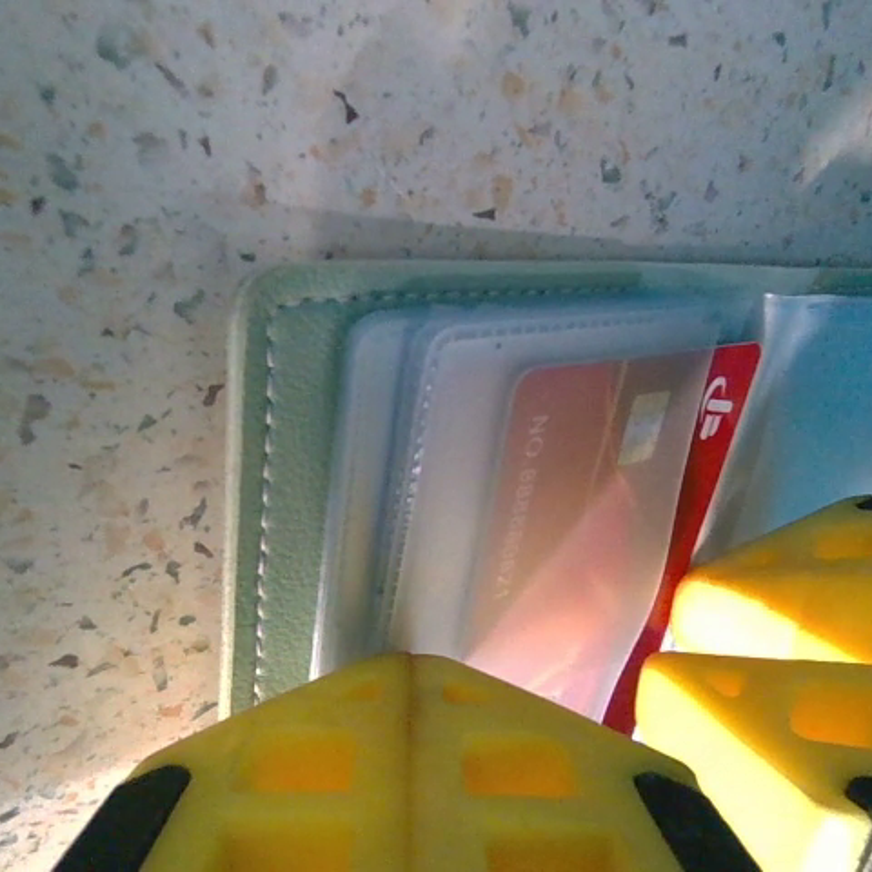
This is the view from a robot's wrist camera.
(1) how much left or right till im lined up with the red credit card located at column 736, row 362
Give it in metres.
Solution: right: 0.050
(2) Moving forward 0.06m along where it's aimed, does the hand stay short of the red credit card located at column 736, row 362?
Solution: No
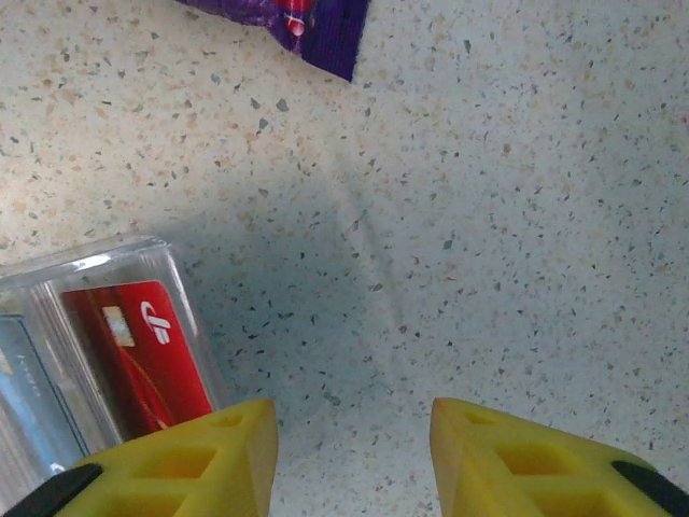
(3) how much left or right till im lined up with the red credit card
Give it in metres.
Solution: left: 0.054
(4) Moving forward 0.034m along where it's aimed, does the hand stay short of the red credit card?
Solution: No
